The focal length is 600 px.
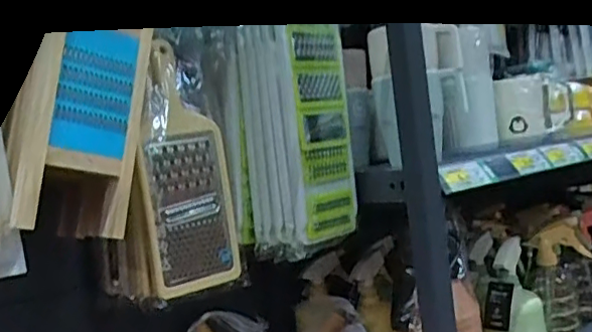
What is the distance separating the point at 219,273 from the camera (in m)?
0.760

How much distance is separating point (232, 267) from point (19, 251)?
26.3cm

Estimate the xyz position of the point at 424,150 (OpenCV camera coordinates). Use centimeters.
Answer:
(14.8, -1.8, 69.3)

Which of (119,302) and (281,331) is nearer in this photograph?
(119,302)

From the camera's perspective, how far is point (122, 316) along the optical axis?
799 mm

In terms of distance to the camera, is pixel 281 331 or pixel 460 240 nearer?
pixel 460 240

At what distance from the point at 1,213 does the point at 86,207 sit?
3.69 inches

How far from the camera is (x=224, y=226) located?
769mm

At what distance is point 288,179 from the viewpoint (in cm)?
72.5

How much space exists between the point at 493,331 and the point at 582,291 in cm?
25.1

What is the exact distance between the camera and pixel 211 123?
2.517 feet

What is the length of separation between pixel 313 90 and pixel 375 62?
238 mm

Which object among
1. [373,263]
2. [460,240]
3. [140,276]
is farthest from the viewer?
[373,263]

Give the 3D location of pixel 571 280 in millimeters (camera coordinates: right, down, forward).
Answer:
(450, 187, 984)

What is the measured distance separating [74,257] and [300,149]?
338 mm

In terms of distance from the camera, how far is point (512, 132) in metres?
0.984

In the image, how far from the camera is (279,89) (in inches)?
28.29

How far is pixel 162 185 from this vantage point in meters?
0.725

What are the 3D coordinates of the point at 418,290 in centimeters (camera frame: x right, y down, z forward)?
(15.6, 15.8, 76.7)

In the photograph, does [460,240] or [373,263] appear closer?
[460,240]

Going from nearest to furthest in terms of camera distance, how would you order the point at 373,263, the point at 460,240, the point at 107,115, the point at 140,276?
the point at 107,115, the point at 140,276, the point at 460,240, the point at 373,263

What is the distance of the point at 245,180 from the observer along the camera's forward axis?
791 mm

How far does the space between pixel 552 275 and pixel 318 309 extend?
38.8cm
